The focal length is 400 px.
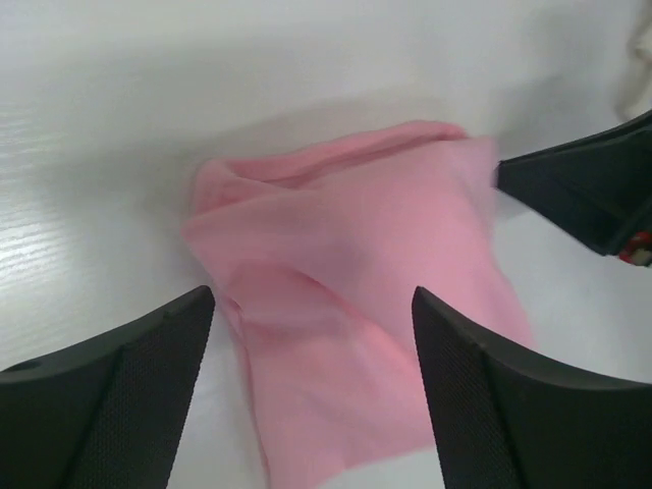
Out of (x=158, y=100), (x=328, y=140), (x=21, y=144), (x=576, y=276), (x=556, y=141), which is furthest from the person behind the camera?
(x=576, y=276)

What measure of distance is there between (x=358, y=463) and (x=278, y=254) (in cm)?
15.4

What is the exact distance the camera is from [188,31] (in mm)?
197

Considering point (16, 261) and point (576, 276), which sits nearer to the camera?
point (16, 261)

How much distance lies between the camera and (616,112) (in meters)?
0.383

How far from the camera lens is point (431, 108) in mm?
276

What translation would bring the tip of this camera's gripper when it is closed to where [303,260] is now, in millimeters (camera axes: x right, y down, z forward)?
(-6, -10, 56)

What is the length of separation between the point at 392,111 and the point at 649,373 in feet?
1.670

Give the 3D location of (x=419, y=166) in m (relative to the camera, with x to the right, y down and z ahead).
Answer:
(0.050, -0.044, 0.215)

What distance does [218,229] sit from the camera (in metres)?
0.199

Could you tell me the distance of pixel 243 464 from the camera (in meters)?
0.249

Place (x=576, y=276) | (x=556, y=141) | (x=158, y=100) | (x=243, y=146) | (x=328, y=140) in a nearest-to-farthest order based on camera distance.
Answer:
(x=158, y=100) → (x=243, y=146) → (x=328, y=140) → (x=556, y=141) → (x=576, y=276)

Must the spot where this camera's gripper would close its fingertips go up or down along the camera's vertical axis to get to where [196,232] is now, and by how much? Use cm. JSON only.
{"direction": "up", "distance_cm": 2.4}

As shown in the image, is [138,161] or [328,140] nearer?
[138,161]

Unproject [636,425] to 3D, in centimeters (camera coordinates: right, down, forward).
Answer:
(3.6, 2.0, 4.6)

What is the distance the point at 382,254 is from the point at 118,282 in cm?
13.4

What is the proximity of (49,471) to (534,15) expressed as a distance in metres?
0.389

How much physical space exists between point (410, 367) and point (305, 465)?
0.338 ft

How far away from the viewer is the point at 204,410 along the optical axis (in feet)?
0.758

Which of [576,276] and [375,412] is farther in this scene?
[576,276]

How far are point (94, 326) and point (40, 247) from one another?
45mm

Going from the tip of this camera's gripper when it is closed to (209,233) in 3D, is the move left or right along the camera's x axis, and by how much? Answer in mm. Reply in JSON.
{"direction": "left", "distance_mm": 52}

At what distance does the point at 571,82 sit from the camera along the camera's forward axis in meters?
0.343

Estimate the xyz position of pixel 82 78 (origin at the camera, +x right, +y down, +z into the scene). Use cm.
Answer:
(-11.1, -7.7, 18.0)

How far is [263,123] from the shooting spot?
0.222 metres

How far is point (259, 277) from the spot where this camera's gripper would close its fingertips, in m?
0.067

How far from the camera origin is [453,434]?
0.325 ft
